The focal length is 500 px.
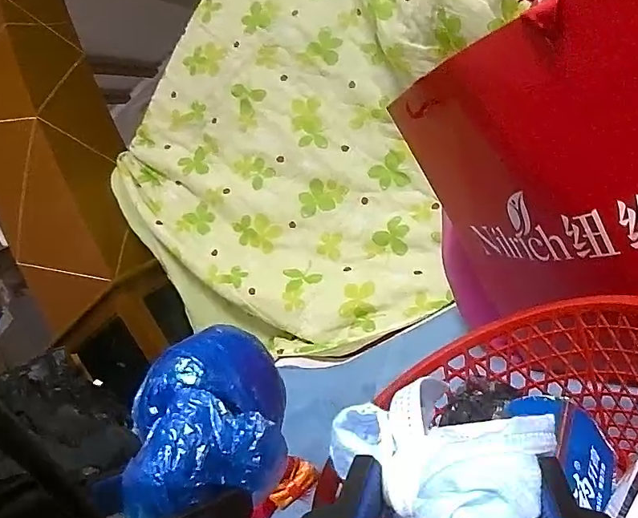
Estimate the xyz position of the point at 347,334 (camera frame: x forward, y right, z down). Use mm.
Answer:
(1100, 64, 170)

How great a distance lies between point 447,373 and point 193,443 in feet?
0.71

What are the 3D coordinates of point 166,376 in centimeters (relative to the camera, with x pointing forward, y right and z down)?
(19.6, -6.6, 4.6)

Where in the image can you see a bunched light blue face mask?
(481,495)

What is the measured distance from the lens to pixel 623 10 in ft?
0.68

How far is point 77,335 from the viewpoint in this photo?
141.9cm

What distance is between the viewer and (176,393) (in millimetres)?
191

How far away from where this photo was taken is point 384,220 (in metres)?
1.18

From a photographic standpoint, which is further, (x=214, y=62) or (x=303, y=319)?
(x=214, y=62)

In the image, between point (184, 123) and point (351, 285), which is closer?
point (351, 285)

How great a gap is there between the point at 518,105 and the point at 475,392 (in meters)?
0.20

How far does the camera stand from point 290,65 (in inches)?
49.20

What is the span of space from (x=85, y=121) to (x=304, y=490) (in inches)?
56.92

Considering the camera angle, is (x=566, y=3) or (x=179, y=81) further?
(x=179, y=81)

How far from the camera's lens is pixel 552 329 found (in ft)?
1.02

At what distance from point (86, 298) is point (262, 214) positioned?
606 mm

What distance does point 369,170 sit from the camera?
1215mm

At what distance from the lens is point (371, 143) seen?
3.945ft
